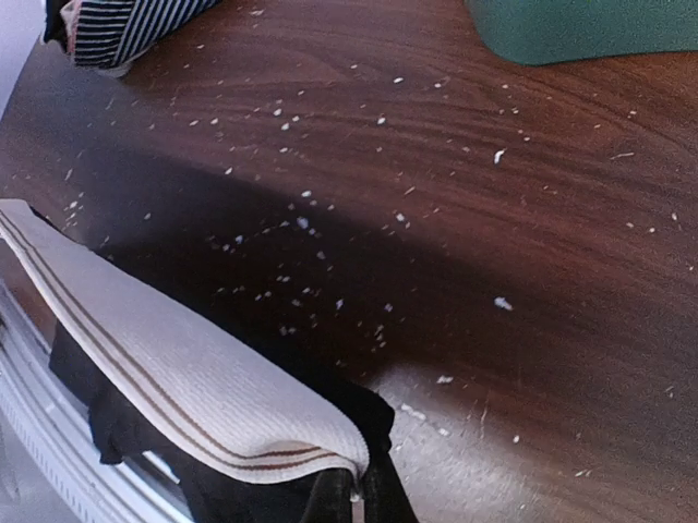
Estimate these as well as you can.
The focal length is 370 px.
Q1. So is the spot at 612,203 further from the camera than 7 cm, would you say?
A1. yep

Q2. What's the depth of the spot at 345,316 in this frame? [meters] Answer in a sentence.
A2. The spot at 345,316 lies at roughly 0.176 m from the camera.

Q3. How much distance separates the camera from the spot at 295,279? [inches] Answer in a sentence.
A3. Seen from the camera, the spot at 295,279 lies at a depth of 7.3 in.

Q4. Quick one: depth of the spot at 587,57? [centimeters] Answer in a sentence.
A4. Along the camera's viewing axis, the spot at 587,57 is 14.4 cm out.

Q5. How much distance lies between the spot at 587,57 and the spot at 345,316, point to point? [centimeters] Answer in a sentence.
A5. The vector from the spot at 587,57 to the spot at 345,316 has a length of 18.3 cm.

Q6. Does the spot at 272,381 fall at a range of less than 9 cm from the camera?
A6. nope

